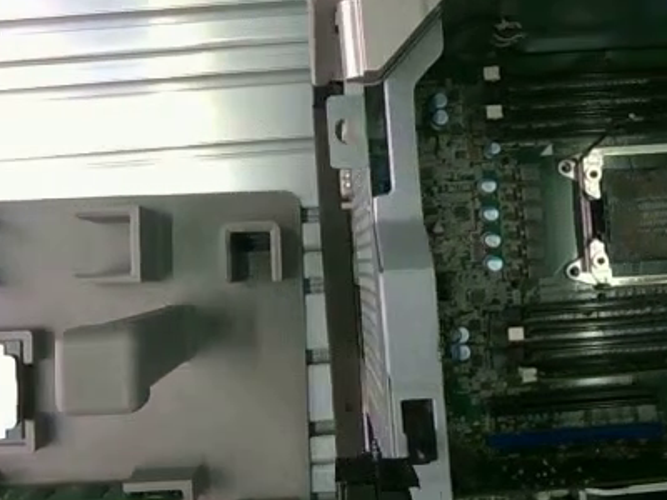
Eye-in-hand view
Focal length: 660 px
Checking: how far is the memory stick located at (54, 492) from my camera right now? Around 13.8 in.
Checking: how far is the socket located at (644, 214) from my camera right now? Around 13.9 in.
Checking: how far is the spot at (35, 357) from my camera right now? Around 14.1 in.
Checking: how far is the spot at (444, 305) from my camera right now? Around 13.9 in.
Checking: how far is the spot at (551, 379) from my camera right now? Around 13.9 in.
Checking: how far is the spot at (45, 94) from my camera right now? Around 14.5 in.
